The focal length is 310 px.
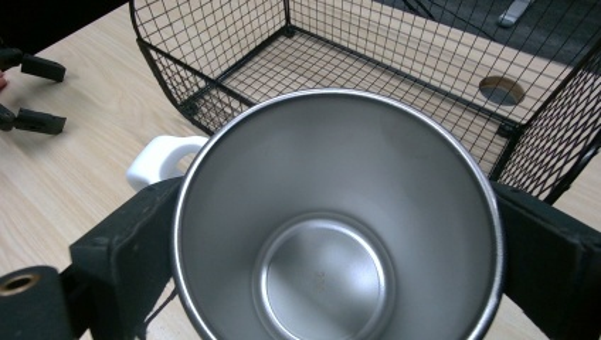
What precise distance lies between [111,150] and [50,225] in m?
0.092

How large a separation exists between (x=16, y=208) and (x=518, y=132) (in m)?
0.508

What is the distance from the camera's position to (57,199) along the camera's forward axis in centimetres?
30.7

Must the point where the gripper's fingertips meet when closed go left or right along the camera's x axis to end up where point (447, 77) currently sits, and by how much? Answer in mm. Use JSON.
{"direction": "right", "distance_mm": 165}

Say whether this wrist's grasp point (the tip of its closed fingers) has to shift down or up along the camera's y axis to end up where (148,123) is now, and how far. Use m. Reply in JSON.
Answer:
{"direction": "up", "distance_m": 0.059}

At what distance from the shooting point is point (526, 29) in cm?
122.1

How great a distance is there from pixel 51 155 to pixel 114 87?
0.111 m

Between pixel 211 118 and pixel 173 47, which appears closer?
pixel 211 118

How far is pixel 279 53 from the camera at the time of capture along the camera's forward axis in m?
0.404

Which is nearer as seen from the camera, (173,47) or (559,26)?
(173,47)

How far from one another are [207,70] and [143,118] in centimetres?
9.9

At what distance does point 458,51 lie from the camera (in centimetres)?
38.5

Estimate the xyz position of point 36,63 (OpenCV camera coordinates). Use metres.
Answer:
(-0.324, -0.131, 0.376)

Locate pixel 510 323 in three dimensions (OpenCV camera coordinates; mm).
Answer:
(156, 114, 226)

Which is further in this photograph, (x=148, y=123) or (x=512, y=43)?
(x=512, y=43)

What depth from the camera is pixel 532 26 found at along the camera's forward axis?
123.1 centimetres

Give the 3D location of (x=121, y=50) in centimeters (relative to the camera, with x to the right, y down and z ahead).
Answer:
(-25.3, -16.9, 43.3)

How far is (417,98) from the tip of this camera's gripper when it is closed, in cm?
27.8

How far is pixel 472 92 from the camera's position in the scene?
34.9cm

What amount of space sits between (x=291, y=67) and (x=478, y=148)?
23.2cm

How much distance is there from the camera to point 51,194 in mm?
310

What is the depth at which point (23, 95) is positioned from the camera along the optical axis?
395 mm

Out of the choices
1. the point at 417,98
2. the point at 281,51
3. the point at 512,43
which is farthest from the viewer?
the point at 512,43

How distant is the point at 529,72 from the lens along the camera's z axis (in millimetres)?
361

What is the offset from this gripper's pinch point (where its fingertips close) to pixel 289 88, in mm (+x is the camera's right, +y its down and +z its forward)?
(-21, -102, 251)

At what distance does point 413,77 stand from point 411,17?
12.8 centimetres

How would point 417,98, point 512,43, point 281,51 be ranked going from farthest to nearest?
point 512,43 → point 281,51 → point 417,98
